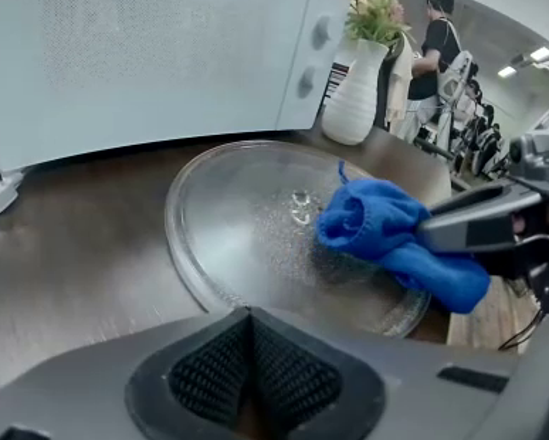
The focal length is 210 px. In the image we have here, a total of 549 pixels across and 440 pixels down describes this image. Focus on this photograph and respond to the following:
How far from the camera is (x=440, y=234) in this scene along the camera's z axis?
5.76 inches

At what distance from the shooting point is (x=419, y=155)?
0.59 metres

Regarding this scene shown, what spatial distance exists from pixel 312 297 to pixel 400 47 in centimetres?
100.5

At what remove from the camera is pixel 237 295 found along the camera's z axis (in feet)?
0.44

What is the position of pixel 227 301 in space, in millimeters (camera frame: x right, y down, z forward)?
(-29, 53, 132)

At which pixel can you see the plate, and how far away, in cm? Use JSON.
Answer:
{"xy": [236, 216], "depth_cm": 17.4}

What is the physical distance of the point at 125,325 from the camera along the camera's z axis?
0.10 metres

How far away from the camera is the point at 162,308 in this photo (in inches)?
4.38

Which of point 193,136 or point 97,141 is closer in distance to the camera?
point 97,141

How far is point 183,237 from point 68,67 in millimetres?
177

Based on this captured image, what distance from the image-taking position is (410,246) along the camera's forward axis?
6.06 inches

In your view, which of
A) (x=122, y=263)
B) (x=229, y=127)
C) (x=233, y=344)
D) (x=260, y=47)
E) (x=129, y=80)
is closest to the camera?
(x=233, y=344)

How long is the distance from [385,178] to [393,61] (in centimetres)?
70.5

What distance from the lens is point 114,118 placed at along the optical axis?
159mm

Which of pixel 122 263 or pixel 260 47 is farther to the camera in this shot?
pixel 260 47

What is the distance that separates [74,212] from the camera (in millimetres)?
131

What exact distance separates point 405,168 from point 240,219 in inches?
16.83

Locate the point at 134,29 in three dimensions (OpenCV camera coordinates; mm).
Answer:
(-117, -165, 118)
